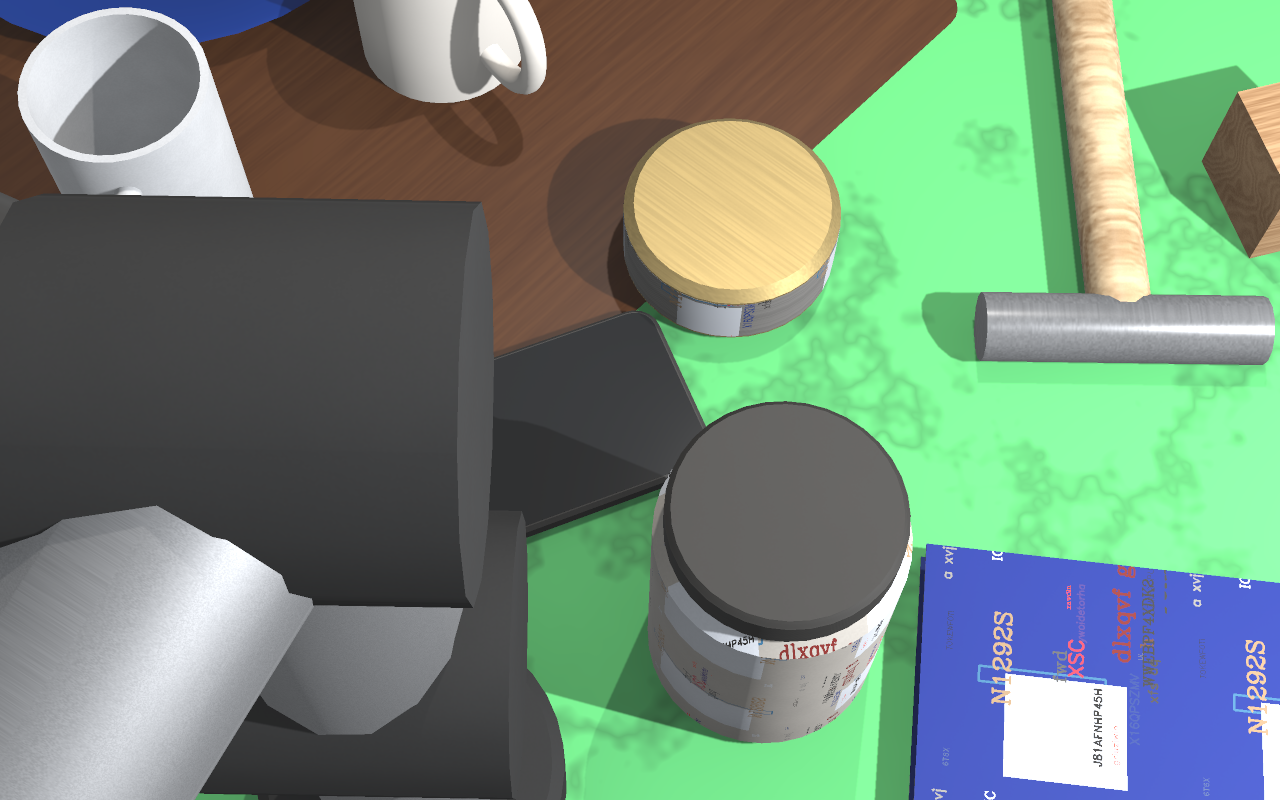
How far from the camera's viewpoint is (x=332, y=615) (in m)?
0.376

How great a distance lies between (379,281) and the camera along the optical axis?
315 mm

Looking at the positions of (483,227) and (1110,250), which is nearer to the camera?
(483,227)

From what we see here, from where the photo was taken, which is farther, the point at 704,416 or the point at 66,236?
the point at 704,416

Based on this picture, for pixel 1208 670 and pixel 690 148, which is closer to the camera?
pixel 1208 670

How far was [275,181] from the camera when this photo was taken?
739mm

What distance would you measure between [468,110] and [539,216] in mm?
61

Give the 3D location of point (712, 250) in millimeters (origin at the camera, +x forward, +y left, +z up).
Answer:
(686, -28, 57)

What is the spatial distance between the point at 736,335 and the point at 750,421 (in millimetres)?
148

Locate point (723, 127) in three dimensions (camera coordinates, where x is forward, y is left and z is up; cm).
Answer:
(71.1, -3.3, 10.8)

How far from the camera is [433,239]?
1.059 ft

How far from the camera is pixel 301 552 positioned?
0.319 meters

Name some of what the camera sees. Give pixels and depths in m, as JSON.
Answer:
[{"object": "jar", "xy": [775, 569], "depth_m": 0.537}]

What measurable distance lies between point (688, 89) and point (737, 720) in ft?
0.933

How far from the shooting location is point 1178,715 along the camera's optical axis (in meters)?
0.629

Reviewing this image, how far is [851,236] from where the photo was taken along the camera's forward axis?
730 mm

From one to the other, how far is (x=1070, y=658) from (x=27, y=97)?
0.418m

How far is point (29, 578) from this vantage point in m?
0.313
